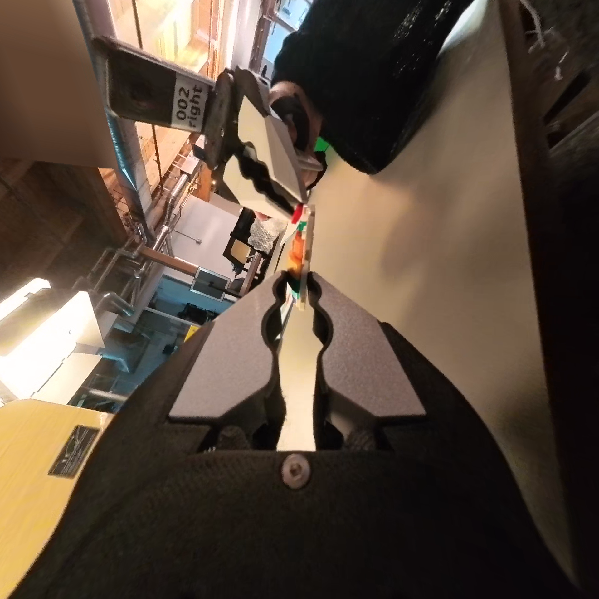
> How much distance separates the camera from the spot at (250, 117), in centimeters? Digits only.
17.8
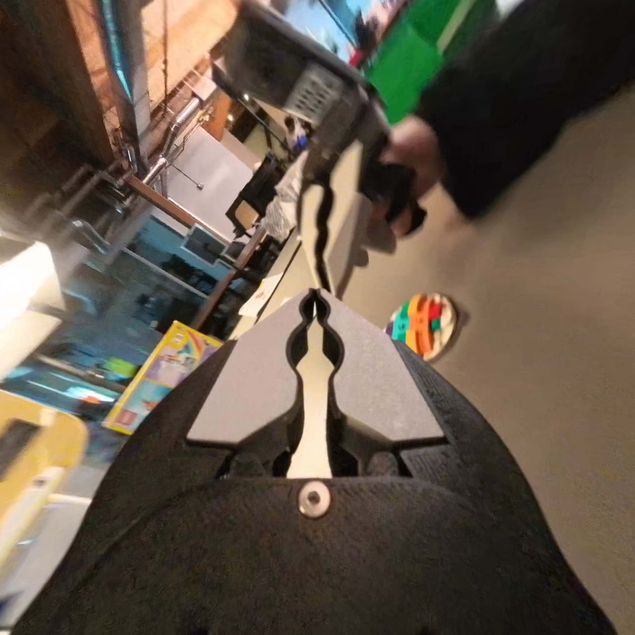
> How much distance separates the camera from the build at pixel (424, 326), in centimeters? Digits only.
19.7
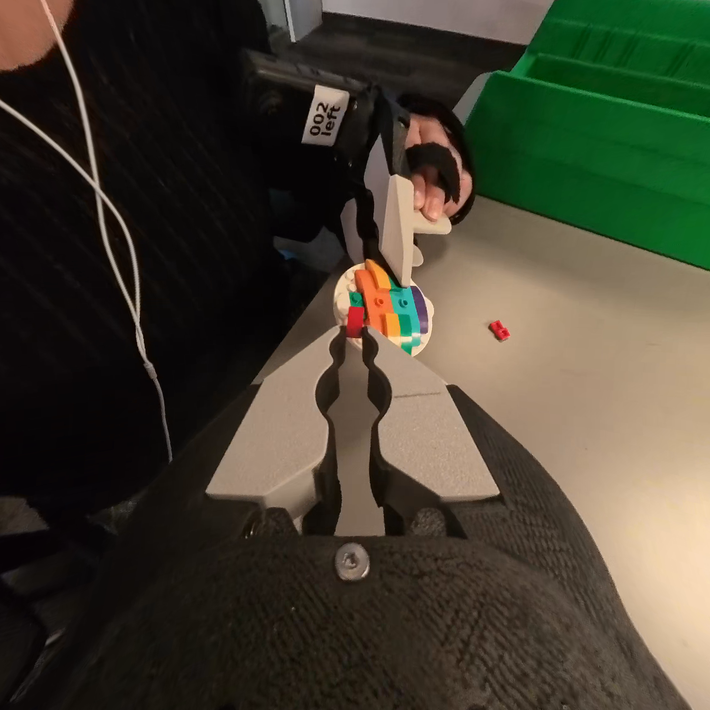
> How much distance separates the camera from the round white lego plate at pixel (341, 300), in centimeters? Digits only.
16.2
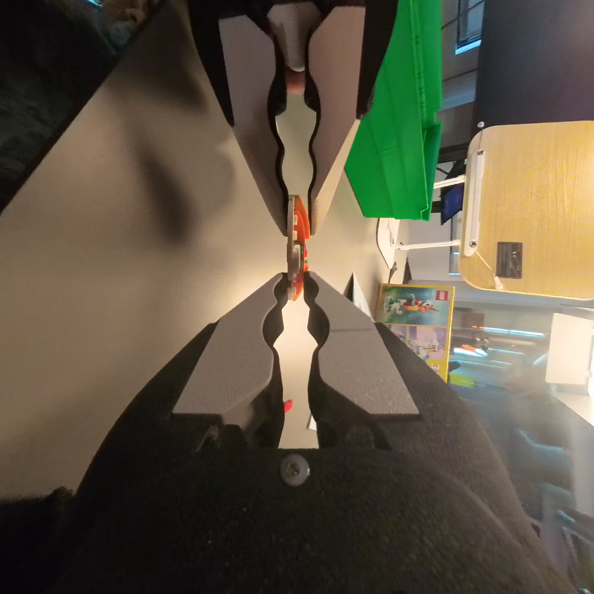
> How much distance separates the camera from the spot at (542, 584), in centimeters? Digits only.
3.9
